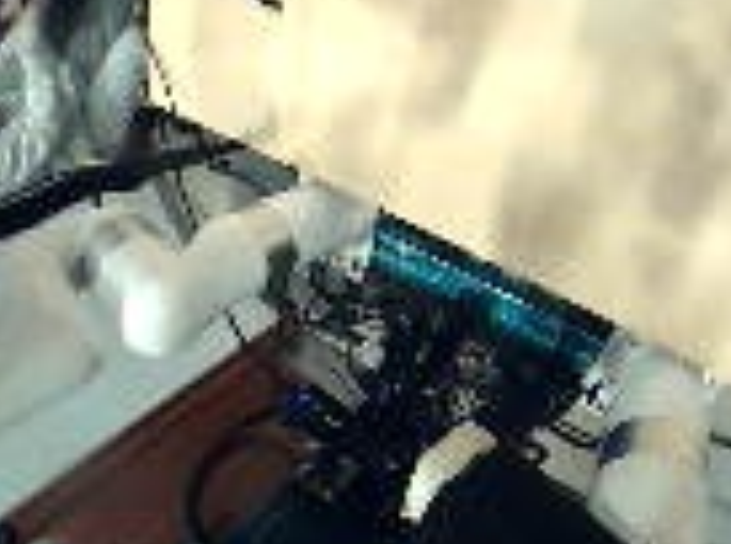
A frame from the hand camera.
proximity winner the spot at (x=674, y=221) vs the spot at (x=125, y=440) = spot at (x=674, y=221)
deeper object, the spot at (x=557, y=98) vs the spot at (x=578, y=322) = spot at (x=578, y=322)
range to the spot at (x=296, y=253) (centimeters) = 46
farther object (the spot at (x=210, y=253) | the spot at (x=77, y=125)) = spot at (x=77, y=125)
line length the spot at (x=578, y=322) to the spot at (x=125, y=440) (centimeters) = 161
